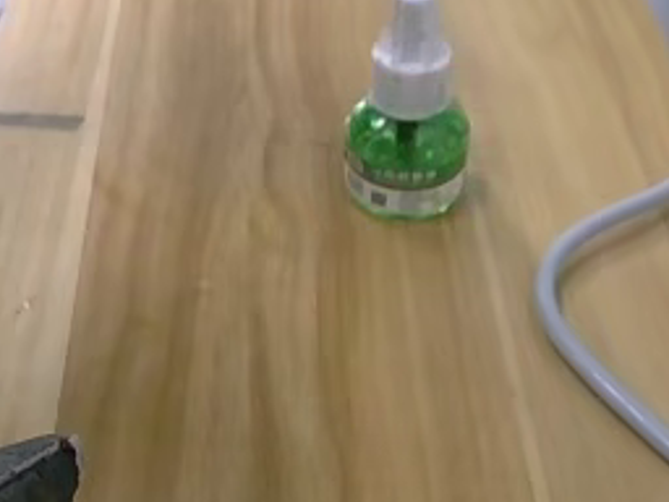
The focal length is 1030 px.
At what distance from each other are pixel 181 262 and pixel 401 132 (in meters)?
0.09

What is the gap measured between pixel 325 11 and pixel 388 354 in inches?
8.79

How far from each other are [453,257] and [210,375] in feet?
0.32

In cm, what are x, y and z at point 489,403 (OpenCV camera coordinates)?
(4.8, 4.8, 31.3)

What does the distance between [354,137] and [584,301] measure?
0.10 metres

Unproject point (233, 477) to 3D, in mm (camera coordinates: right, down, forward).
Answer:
(-30, 67, 298)

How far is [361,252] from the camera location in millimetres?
369

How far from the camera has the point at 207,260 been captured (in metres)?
0.37

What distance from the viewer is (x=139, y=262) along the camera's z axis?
0.37 metres

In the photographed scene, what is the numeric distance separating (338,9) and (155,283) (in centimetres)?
19.7

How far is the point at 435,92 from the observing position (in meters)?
0.36

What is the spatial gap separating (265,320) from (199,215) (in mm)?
63

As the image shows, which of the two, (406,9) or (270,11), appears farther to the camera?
(270,11)

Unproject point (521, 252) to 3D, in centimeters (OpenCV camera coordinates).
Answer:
(6.6, 0.1, 36.5)

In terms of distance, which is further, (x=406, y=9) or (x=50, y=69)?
(x=50, y=69)

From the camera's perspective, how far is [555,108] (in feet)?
1.41

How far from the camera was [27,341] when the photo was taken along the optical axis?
0.34 m

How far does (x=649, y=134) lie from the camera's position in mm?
415

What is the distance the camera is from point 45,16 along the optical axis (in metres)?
0.49

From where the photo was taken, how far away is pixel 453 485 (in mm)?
291

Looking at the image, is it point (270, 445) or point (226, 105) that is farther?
point (226, 105)
